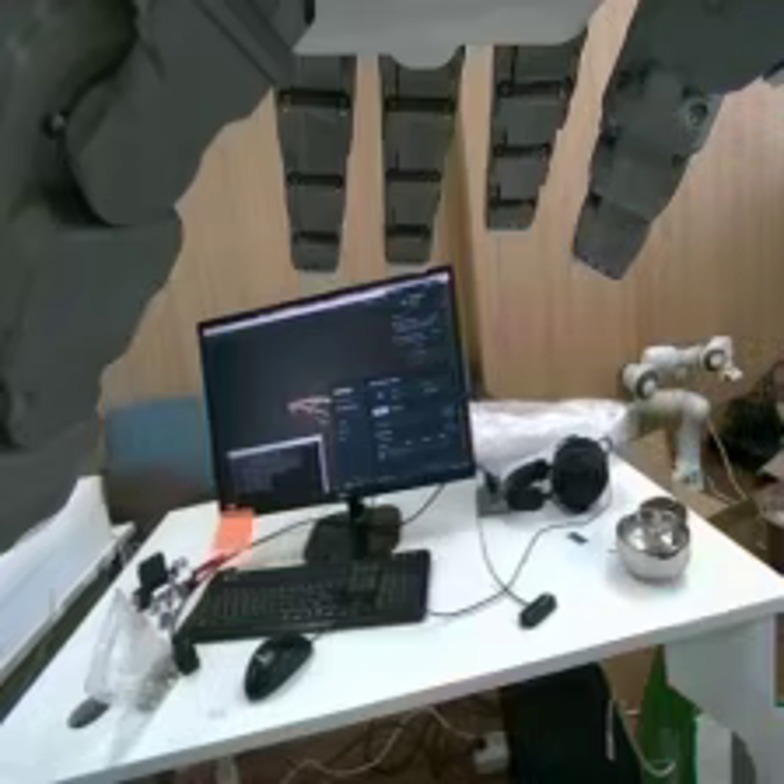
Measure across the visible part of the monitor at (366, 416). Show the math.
Real span ≈ 53.9 cm
Edges: (211, 437), (468, 403)
Apparent span = √((468 - 211)² + (437 - 403)²) = 259 px
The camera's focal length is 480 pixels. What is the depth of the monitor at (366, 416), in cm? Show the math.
Distance from the camera = focal length × real span / apparent span = 480 × 53.9 / 259 = 99.9 cm
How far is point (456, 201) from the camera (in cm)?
250.9
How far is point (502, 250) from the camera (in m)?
2.34
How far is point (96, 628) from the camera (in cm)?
91.2
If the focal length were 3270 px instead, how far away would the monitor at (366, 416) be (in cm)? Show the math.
Distance from the camera = focal length × real span / apparent span = 3270 × 53.9 / 259 = 680.5 cm
